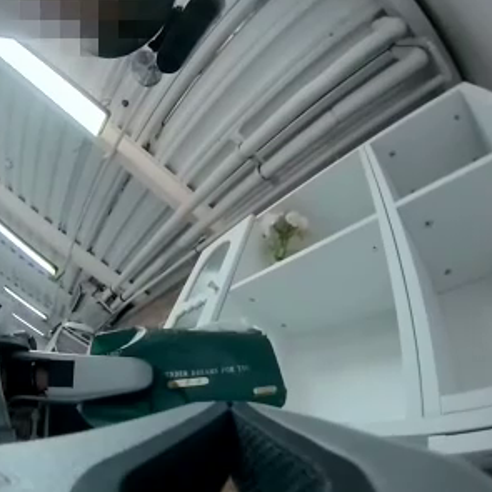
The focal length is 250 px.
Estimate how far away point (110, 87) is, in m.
1.532
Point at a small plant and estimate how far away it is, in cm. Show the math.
Position in the image: (282, 229)
Edges: (262, 235), (304, 235)
Apparent span = 304 − 262 = 42 px
Real span ≈ 12.9 cm
Distance = focal length × real span / apparent span = 250 × 12.9 / 42 = 76.8 cm
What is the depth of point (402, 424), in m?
0.178
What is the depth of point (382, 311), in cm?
52.4
